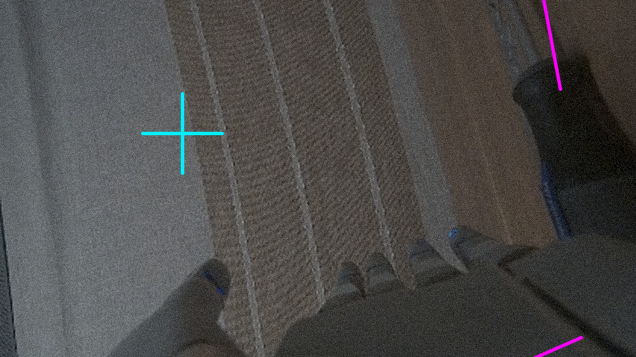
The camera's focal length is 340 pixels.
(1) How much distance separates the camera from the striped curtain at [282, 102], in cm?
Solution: 53.5 cm
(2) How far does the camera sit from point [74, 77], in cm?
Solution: 59.8 cm
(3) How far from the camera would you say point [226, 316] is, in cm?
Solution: 50.2 cm
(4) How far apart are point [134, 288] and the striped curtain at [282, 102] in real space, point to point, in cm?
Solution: 37.9 cm
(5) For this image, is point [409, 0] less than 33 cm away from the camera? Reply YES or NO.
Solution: NO
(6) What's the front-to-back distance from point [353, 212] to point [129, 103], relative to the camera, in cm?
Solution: 7.5 cm
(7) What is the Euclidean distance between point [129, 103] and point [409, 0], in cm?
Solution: 47.0 cm
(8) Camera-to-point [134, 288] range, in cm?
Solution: 52.8 cm
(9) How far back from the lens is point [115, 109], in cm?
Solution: 57.7 cm
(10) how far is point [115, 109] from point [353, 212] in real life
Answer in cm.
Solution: 45.0 cm
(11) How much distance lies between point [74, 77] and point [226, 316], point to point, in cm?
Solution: 49.5 cm
